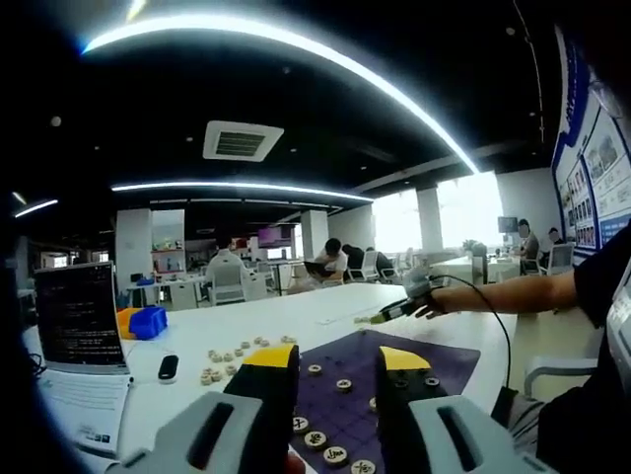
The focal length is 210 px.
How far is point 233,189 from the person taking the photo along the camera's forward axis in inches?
174.57

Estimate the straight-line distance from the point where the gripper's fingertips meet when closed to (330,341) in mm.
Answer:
458

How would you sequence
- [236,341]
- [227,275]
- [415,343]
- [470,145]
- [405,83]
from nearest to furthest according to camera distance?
[415,343] → [236,341] → [405,83] → [227,275] → [470,145]

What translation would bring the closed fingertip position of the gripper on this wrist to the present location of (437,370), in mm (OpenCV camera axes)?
(209, 174, 195)

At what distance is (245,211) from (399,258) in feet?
14.755

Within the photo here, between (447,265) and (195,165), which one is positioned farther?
(195,165)

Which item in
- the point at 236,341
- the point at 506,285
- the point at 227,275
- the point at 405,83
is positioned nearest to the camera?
the point at 506,285

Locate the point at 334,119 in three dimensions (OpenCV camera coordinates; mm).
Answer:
(55, -1811, 2387)

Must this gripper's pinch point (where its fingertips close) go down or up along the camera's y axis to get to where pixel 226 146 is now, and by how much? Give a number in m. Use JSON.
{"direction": "up", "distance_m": 1.446}

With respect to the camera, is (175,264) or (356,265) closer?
(175,264)

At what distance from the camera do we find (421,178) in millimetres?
4648

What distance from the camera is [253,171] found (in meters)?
3.568

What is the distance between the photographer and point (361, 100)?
200.4 cm

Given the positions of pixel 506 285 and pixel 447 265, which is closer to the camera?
pixel 506 285

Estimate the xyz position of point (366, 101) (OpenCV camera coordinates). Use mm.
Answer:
(436, -1877, 2023)

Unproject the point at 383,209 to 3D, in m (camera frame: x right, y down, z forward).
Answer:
(1.541, -1.314, 5.903)

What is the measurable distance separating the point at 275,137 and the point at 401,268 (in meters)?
3.992

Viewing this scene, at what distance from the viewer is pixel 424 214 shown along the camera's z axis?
494.7cm

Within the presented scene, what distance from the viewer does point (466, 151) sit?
2.994 meters

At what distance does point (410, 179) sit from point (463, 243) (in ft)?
8.202

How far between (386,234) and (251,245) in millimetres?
3780

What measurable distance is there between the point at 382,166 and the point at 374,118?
1.759m

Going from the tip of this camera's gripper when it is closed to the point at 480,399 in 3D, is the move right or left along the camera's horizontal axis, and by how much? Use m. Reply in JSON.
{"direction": "right", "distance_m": 0.235}

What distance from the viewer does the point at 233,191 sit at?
14.903 ft

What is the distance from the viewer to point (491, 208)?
359.8 cm

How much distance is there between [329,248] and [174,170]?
297.6 cm

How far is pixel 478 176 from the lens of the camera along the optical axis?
373.5 cm
